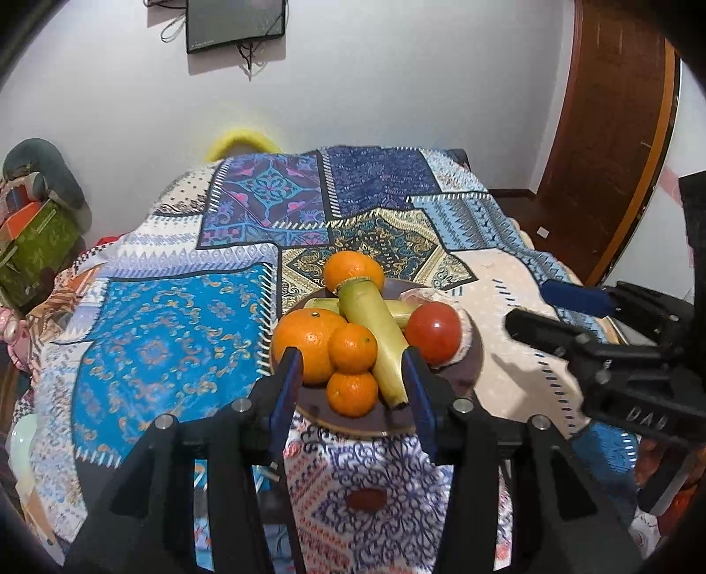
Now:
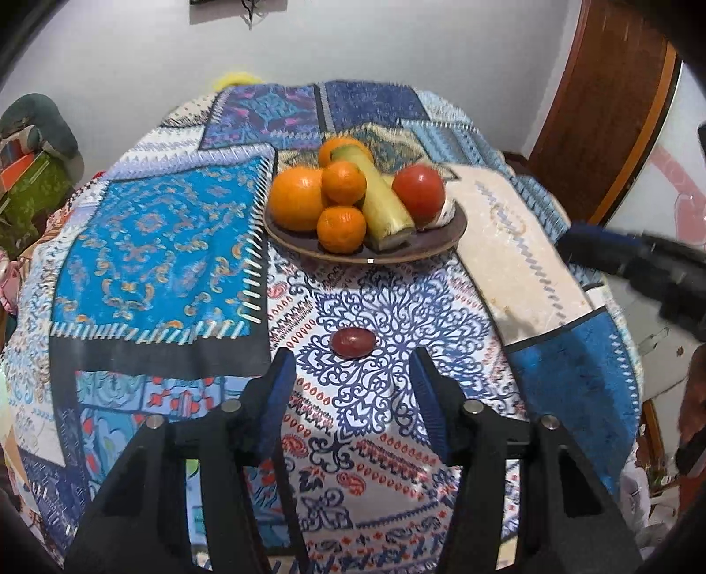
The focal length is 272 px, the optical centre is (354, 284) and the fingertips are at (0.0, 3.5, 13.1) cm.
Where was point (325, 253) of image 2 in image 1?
[337, 417]
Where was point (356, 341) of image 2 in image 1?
[369, 501]
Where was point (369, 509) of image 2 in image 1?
out of view
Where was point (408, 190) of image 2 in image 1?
[422, 337]
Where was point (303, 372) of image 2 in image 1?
[322, 525]
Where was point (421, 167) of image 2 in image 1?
[438, 311]
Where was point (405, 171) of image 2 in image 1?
[420, 315]
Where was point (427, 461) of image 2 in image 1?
out of view
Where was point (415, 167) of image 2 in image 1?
[430, 307]
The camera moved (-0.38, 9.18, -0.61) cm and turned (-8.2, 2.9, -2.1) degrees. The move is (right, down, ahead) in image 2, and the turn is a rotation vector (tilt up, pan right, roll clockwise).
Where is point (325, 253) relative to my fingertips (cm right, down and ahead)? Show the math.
In image 1: (337, 417)
Lens distortion: too large to triangulate
Depth ~ 20.4 cm
Right of the camera = (x - centre x) * depth / focal length = (325 - 354) * 20.4 / 272 = -2.2 cm
Down from the camera = (y - centre y) * depth / focal length = (253 - 284) * 20.4 / 272 = -2.3 cm
From the fingertips = (right, down, depth) - fingertips = (-2.2, -2.3, 20.4) - (0.0, 3.5, 13.1) = (-2.2, -5.8, 7.3) cm
Between the fingers? no
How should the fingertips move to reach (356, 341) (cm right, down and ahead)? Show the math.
In image 1: (369, 501)
Lens distortion: too large to triangulate
Depth ~ 16.9 cm
Right of the camera = (x - centre x) * depth / focal length = (356 - 354) * 16.9 / 272 = 0.1 cm
Down from the camera = (y - centre y) * depth / focal length = (341 - 284) * 16.9 / 272 = 3.5 cm
From the fingertips = (right, down, depth) - fingertips = (0.1, 3.5, 16.9) - (0.0, 3.5, 13.1) = (0.1, 0.0, 3.8) cm
Between the fingers? no
